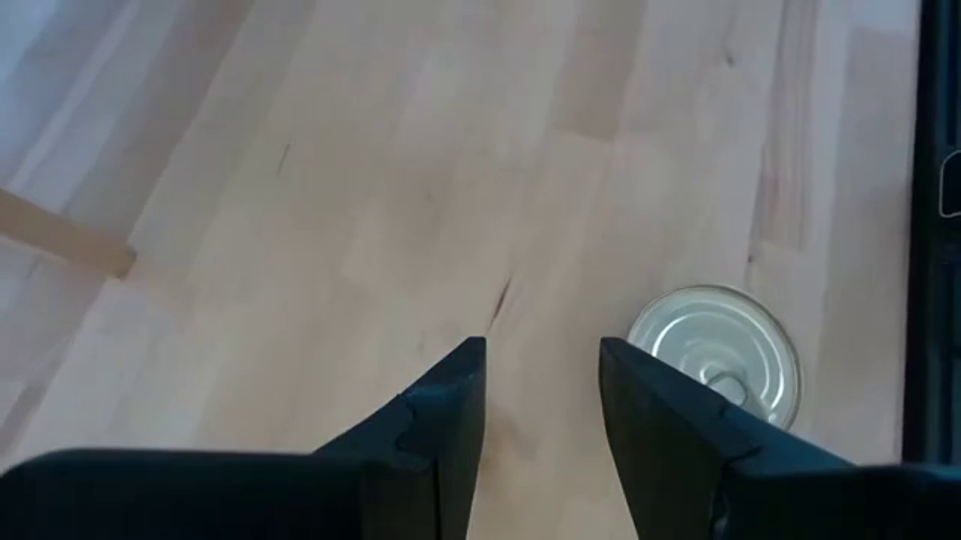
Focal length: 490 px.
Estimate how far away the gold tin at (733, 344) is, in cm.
22.5
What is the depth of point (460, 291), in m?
0.288
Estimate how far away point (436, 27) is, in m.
0.344
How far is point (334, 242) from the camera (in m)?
0.299
